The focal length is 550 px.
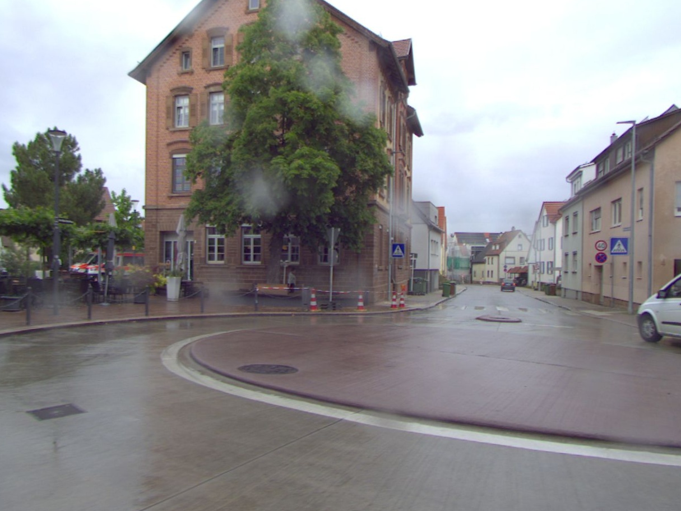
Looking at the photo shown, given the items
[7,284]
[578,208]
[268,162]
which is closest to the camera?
[7,284]

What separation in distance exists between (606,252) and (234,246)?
19.9 meters

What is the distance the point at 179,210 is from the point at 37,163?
24.1m

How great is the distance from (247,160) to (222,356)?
49.6 ft

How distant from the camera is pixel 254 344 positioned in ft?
29.3

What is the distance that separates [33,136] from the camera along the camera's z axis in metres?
43.8

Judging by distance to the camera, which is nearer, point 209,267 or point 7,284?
point 7,284

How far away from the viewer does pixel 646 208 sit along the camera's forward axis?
2536 centimetres

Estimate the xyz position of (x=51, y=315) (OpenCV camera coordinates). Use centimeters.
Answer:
(-721, 143, 1300)

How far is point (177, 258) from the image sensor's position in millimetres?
26192

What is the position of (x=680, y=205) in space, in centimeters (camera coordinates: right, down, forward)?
(1607, -228, 2854)

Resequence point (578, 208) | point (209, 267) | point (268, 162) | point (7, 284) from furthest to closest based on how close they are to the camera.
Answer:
1. point (578, 208)
2. point (209, 267)
3. point (268, 162)
4. point (7, 284)

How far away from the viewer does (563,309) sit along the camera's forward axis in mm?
26709

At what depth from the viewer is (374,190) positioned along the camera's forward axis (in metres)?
29.2

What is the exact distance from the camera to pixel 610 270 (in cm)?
3164

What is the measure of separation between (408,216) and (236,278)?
20.0 m

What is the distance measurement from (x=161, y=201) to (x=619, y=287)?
24543mm

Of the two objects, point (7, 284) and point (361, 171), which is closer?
point (7, 284)

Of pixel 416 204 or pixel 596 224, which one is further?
pixel 416 204

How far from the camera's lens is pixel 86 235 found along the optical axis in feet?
69.0

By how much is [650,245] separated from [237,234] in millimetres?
19139

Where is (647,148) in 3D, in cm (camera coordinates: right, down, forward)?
(1295, -437, 2540)

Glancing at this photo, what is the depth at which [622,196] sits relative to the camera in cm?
2963
